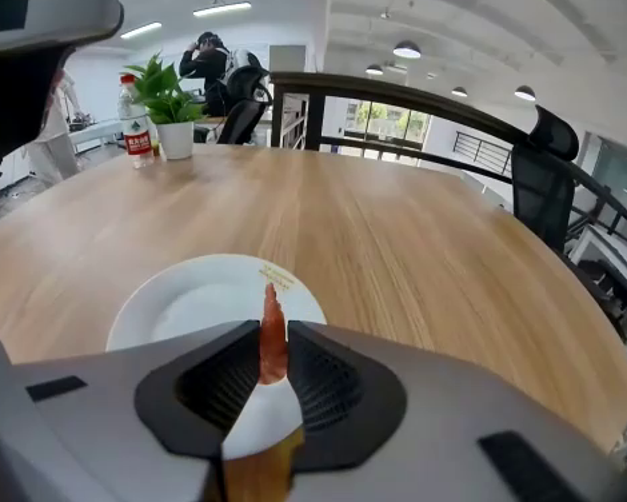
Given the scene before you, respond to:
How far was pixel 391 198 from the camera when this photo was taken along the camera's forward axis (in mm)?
386

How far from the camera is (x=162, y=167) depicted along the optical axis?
367mm

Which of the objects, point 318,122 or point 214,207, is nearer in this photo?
point 214,207

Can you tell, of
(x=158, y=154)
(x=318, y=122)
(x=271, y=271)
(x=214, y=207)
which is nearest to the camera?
(x=271, y=271)

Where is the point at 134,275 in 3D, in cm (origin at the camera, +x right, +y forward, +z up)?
(-16.8, 14.7, -3.0)

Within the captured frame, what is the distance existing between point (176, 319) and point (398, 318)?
18.1cm

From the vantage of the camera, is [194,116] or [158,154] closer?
[194,116]

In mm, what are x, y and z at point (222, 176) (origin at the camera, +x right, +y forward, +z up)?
(-181, 357, 147)

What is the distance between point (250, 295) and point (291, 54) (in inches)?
214.79

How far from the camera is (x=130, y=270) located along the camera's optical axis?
150 mm

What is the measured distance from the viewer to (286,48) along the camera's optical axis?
10.463 feet

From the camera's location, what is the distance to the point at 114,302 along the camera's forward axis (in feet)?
0.398

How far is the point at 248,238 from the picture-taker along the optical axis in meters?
0.225

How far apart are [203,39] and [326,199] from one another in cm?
211.6

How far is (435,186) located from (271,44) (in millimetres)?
5203

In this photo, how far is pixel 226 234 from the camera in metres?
0.224

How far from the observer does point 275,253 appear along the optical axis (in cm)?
21.4
